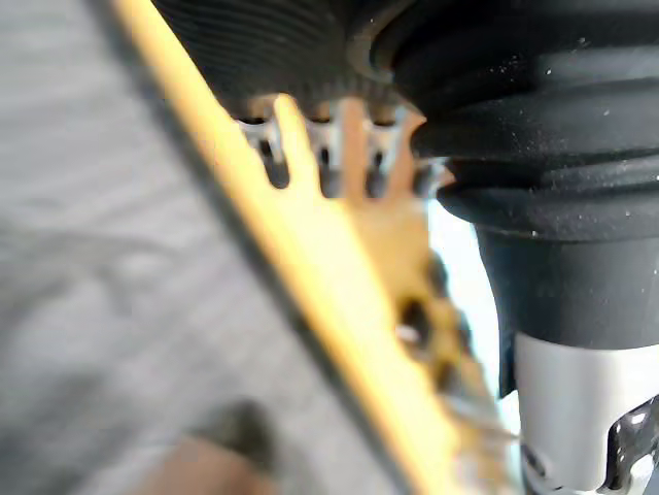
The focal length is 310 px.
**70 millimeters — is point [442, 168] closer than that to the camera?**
nope

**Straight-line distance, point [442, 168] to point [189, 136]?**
about 602 millimeters

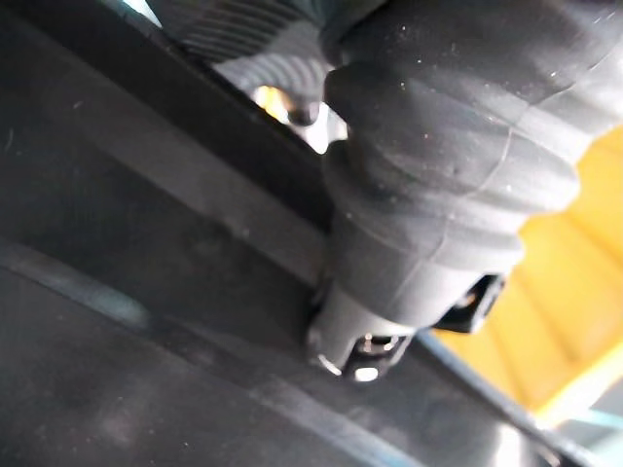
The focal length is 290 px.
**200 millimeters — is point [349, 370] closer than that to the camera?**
yep

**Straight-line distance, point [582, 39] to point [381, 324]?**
about 63 millimeters

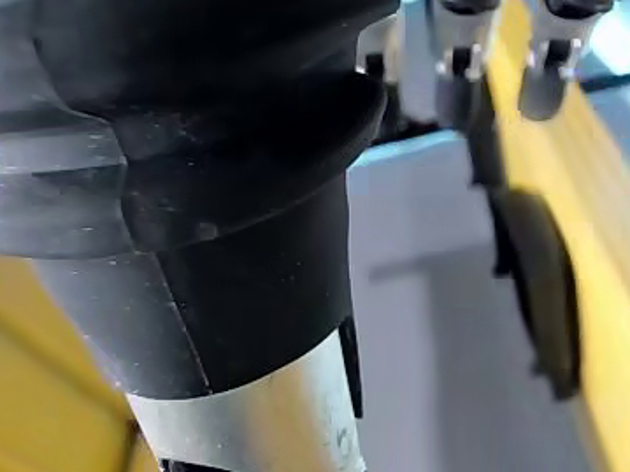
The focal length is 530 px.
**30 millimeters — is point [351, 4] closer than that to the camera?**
nope

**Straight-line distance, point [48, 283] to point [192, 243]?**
about 24 millimeters

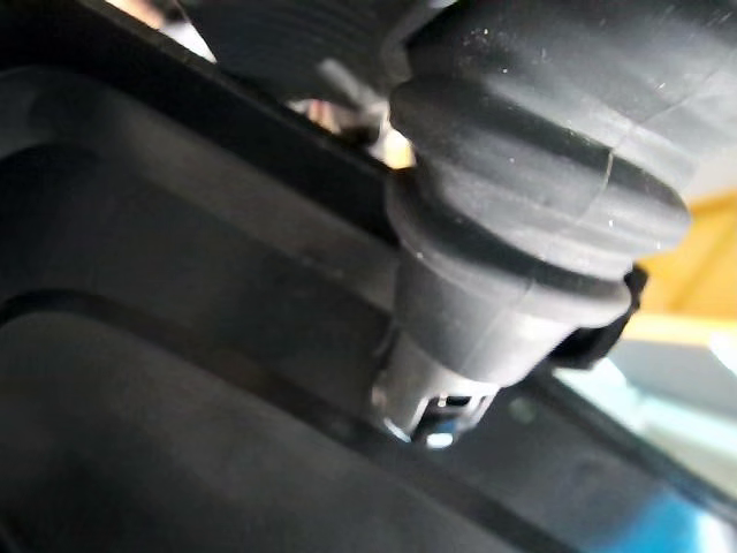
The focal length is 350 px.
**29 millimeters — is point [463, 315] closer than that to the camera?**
nope

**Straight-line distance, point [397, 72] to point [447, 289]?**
about 40 millimeters

